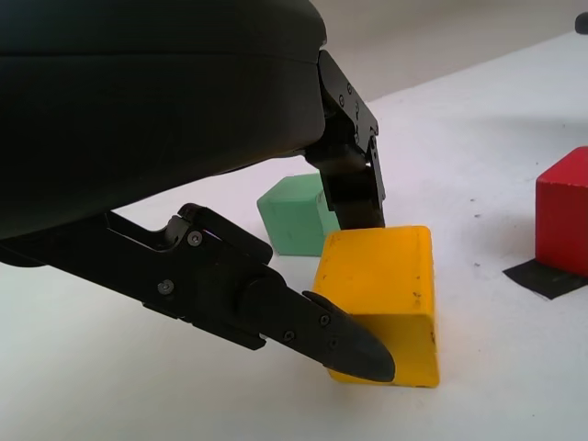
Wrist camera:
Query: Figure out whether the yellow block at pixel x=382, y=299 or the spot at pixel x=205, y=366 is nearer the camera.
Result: the yellow block at pixel x=382, y=299
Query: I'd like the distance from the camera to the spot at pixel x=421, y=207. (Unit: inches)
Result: 10.2in
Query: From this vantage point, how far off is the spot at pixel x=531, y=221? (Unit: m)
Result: 0.214m
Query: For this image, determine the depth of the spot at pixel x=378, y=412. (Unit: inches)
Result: 5.9in
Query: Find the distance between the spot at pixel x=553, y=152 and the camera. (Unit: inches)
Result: 10.7in
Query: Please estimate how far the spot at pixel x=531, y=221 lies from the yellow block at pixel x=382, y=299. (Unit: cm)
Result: 14.0cm
